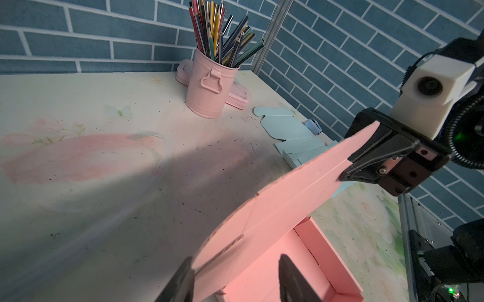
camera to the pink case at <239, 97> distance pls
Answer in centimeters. roughly 47.3 cm
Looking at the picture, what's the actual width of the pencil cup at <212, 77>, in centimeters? roughly 8.6 cm
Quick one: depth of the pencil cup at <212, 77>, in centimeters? roughly 33.7 cm
